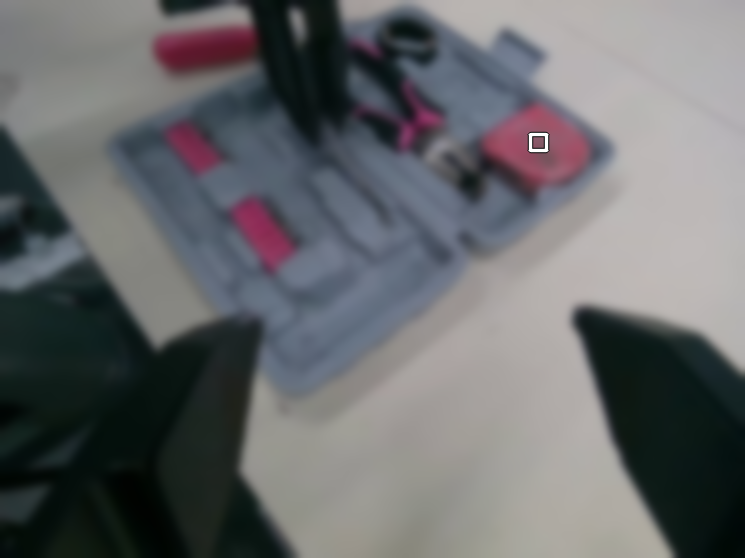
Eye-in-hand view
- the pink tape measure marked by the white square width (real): 58 mm
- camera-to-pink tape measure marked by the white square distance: 283 mm
